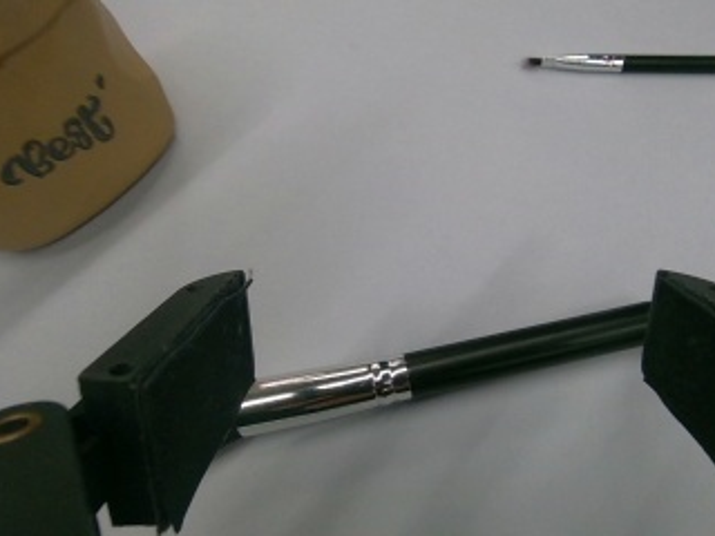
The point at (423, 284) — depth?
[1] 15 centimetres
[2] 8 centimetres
[1] 15 centimetres
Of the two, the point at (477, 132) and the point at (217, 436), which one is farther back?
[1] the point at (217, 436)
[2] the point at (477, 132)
[2] the point at (477, 132)
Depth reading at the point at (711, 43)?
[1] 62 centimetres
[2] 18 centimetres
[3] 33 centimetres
[2] 18 centimetres
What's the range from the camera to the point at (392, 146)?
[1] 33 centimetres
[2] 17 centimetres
[2] 17 centimetres
